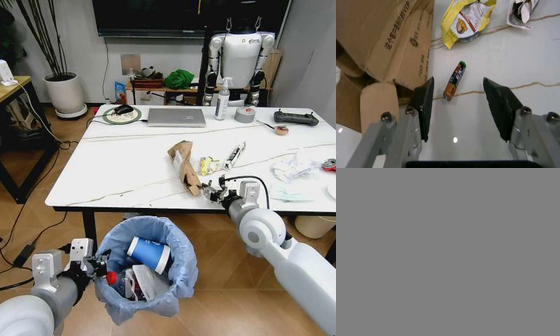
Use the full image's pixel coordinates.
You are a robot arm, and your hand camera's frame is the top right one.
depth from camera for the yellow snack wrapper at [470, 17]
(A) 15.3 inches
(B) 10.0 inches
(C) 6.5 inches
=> C
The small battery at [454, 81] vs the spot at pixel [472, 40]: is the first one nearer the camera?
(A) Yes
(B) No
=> A
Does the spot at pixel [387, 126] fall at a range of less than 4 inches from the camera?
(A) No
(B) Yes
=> B
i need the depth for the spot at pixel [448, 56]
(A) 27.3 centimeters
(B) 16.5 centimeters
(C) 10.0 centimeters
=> B
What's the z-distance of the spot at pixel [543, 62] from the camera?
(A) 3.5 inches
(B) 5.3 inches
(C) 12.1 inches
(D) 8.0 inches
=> B
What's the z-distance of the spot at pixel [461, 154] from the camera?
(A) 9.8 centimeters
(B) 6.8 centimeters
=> A
